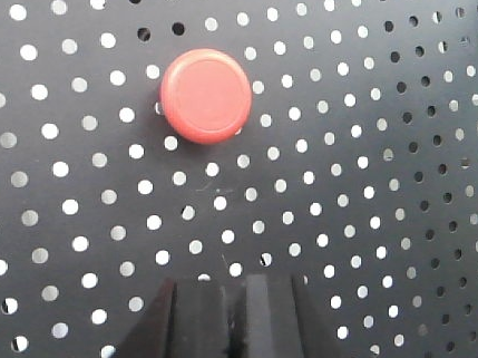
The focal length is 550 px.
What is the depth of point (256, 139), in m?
0.265
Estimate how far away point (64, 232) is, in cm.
23.2
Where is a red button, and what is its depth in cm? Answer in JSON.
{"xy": [207, 97], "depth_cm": 23.2}
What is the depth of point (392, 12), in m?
0.291
